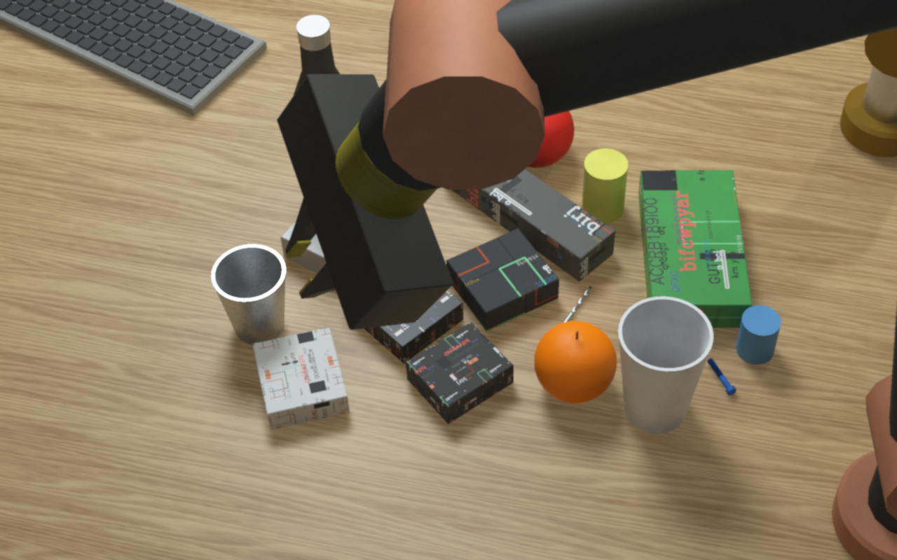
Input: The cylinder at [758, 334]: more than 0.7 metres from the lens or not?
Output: Yes
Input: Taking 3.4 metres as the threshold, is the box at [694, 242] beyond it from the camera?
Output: No
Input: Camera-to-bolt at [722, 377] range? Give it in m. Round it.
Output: 1.3 metres
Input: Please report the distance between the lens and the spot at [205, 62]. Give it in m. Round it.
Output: 1.6 metres
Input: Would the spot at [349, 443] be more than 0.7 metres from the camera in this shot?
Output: Yes
